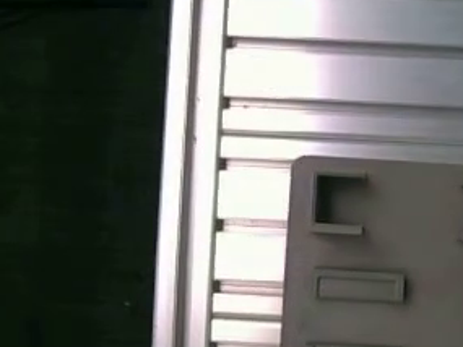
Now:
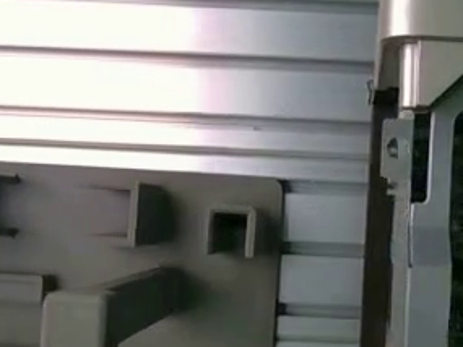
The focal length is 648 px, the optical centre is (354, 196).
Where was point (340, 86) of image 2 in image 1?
out of view
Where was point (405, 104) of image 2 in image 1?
out of view
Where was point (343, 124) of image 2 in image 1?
out of view
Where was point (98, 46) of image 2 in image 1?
[441, 42]
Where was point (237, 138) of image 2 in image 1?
out of view
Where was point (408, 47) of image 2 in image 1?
out of view
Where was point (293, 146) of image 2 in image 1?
out of view
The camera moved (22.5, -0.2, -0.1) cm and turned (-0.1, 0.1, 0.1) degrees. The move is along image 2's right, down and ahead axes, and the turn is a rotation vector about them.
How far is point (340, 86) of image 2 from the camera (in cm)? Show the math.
In image 1: out of view, so can't triangulate
Estimated depth ≈ 42.1 cm
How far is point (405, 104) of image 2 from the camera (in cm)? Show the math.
In image 1: out of view, so can't triangulate
Estimated depth ≈ 26.0 cm
